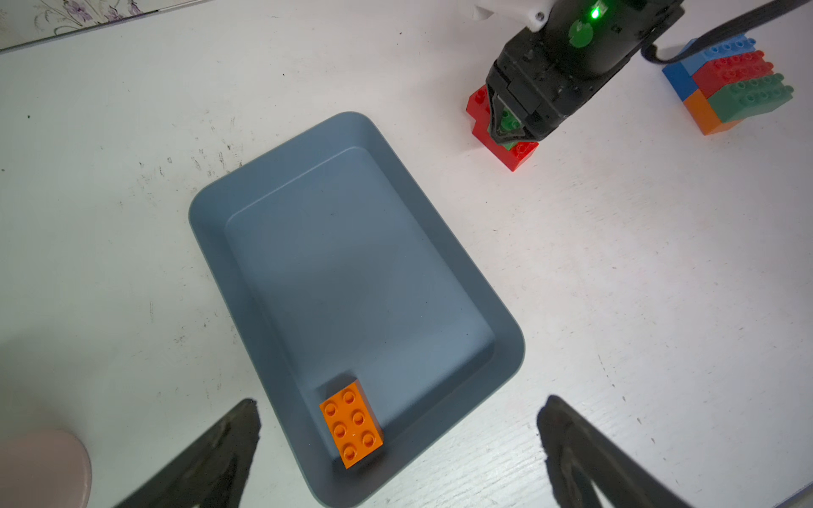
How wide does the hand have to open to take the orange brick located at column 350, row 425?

0.033 m

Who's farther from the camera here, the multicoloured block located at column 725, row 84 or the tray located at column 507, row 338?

the multicoloured block

